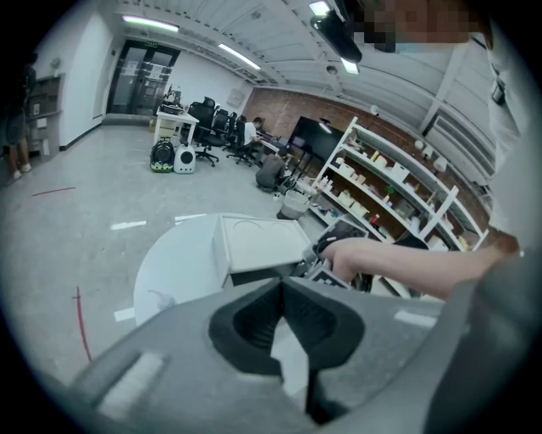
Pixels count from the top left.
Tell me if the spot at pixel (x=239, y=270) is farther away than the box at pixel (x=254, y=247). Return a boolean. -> False
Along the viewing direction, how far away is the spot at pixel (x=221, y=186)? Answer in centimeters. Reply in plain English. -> Along the camera's viewing axis, the spot at pixel (x=221, y=186) is 187.2 centimeters out.
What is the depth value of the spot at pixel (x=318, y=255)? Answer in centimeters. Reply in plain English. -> Measured from the camera, the spot at pixel (x=318, y=255) is 22.1 centimeters away.
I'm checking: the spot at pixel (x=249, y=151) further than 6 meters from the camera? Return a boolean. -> False
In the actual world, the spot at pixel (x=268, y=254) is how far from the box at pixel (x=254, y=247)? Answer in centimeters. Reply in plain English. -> Measured in 3D, the distance from the spot at pixel (x=268, y=254) to the box at pixel (x=254, y=247) is 3.7 centimeters.
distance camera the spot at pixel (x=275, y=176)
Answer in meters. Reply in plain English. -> The distance between the lens and the spot at pixel (x=275, y=176) is 2.306 meters.
